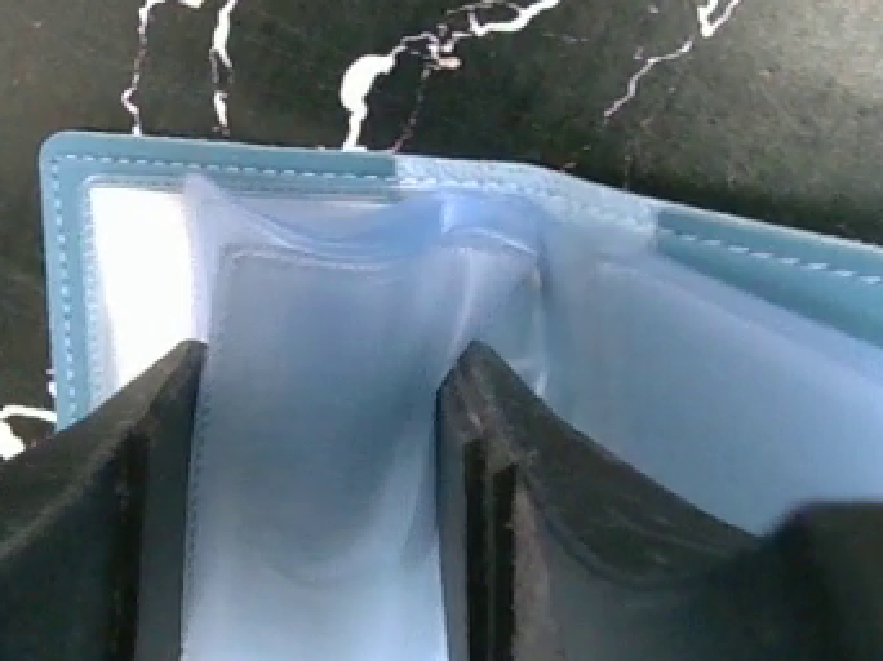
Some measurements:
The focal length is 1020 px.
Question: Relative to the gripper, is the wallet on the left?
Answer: Nope

